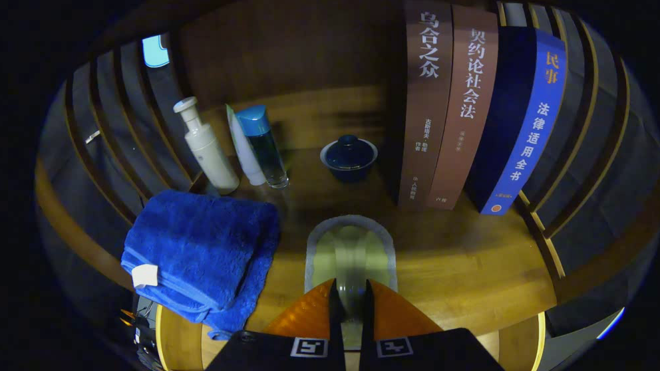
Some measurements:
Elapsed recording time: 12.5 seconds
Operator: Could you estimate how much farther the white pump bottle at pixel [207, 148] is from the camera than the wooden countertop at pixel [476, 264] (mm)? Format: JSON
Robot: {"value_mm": 91}
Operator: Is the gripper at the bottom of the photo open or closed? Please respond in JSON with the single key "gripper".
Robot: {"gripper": "open"}
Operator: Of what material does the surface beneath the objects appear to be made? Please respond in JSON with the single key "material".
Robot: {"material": "wood"}
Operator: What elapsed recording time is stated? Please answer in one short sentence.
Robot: The stated elapsed recording time is 12.5 seconds.
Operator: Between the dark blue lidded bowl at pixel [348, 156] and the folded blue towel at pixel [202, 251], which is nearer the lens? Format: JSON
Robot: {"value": "folded blue towel"}
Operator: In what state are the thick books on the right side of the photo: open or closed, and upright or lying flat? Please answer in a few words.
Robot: Closed and standing upright.
